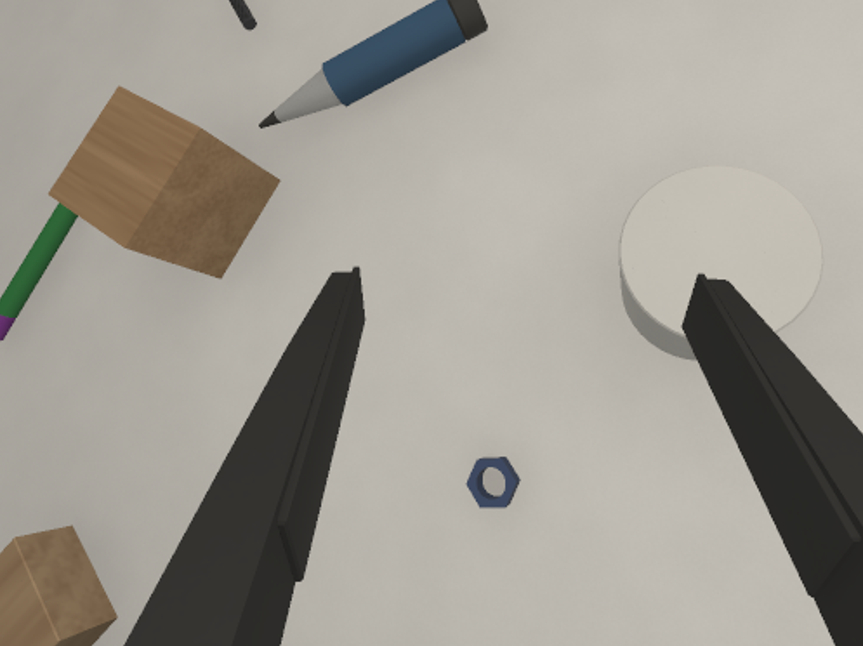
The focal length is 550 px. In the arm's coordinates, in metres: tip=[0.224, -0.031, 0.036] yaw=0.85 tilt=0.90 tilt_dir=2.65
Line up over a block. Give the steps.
Block: at (28, 605)
Spot straight below the gripper: (574, 350)
Gap right in the picture ≈ -0.170 m
Gap up in the picture ≈ -0.080 m
Picture right, in the arm's axes = (cos(yaw), sin(yaw)) = (cos(0.85), sin(0.85)) = (0.660, 0.751)
Picture up, in the arm's axes = (-sin(yaw), cos(yaw)) = (-0.751, 0.660)
Move = gap right × picture right + gap up × picture up = -0.170 × (0.660, 0.751) + (-0.080) × (-0.751, 0.660) = (-0.052, -0.180) m
Target = tip + move = (0.224, -0.031) + (-0.052, -0.180) = (0.172, -0.211) m
Length of the move = √((-0.052)² + (-0.180)²) = 0.187 m
Lined up already (within 0.02 m)? 0.187 ≥ 0.02, so no
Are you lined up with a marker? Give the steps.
Marker: at (388, 56)
Spot straight below the gripper: (574, 350)
Gap right in the picture ≈ -0.061 m
Gap up in the picture ≈ 0.104 m
Picture right, in the arm's axes = (cos(yaw), sin(yaw)) = (cos(0.85), sin(0.85)) = (0.660, 0.751)
Picture up, in the arm's axes = (-sin(yaw), cos(yaw)) = (-0.751, 0.660)
Move = gap right × picture right + gap up × picture up = -0.061 × (0.660, 0.751) + 0.104 × (-0.751, 0.660) = (-0.118, 0.023) m
Target = tip + move = (0.224, -0.031) + (-0.118, 0.023) = (0.106, -0.008) m
Length of the move = √((-0.118)² + 0.023²) = 0.120 m
Lined up (within 0.02 m)? 0.120 ≥ 0.02, so no
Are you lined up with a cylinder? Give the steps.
Cylinder: at (718, 243)
Spot straight below the gripper: (574, 350)
Gap right in the picture ≈ 0.036 m
Gap up in the picture ≈ 0.020 m
Picture right, in the arm's axes = (cos(yaw), sin(yaw)) = (cos(0.85), sin(0.85)) = (0.660, 0.751)
Picture up, in the arm's axes = (-sin(yaw), cos(yaw)) = (-0.751, 0.660)
Move = gap right × picture right + gap up × picture up = 0.036 × (0.660, 0.751) + 0.020 × (-0.751, 0.660) = (0.009, 0.040) m
Target = tip + move = (0.224, -0.031) + (0.009, 0.040) = (0.233, 0.009) m
Length of the move = √(0.009² + 0.040²) = 0.041 m
Lined up (within 0.02 m)? 0.041 ≥ 0.02, so no
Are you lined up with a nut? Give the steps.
Nut: at (480, 490)
Spot straight below the gripper: (574, 350)
Gap right in the picture ≈ -0.027 m
Gap up in the picture ≈ -0.040 m
Picture right, in the arm's axes = (cos(yaw), sin(yaw)) = (cos(0.85), sin(0.85)) = (0.660, 0.751)
Picture up, in the arm's axes = (-sin(yaw), cos(yaw)) = (-0.751, 0.660)
Move = gap right × picture right + gap up × picture up = -0.027 × (0.660, 0.751) + (-0.040) × (-0.751, 0.660) = (0.012, -0.047) m
Target = tip + move = (0.224, -0.031) + (0.012, -0.047) = (0.236, -0.078) m
Length of the move = √(0.012² + (-0.047)²) = 0.049 m
Lined up (within 0.02 m)? 0.049 ≥ 0.02, so no
